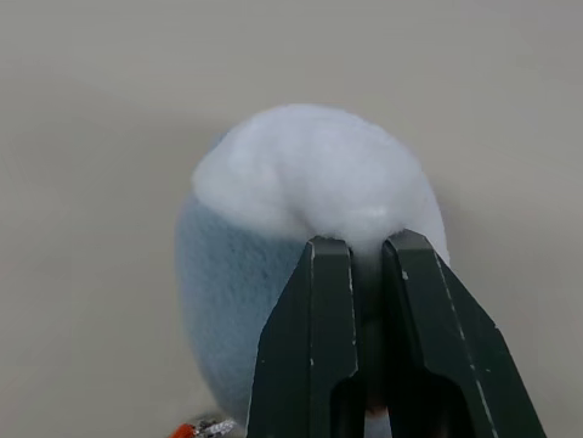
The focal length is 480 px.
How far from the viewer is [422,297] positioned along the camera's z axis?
70 mm

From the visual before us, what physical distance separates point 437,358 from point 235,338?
0.049m

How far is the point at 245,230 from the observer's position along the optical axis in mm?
100

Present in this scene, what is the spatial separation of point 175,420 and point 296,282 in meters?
0.106

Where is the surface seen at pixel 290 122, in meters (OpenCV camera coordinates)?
(0.000, -0.021, 0.105)

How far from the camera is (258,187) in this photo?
10.1cm

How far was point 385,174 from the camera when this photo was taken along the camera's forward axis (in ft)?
0.306

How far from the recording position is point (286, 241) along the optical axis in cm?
9.7

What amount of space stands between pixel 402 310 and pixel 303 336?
0.015 metres

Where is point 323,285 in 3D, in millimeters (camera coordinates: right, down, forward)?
(5, 10, 73)

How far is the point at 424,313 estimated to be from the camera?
6.8 centimetres

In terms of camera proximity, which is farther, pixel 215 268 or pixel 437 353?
pixel 215 268

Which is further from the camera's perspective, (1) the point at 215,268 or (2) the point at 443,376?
(1) the point at 215,268

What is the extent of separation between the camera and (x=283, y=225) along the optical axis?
0.319ft

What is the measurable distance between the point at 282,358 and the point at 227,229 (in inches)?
1.67

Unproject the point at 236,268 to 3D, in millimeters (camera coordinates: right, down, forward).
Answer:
(-11, 10, 101)

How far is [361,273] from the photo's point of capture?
0.086 m

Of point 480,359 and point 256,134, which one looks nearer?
point 480,359

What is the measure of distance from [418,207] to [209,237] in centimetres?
4.4

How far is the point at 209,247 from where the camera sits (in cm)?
10.3
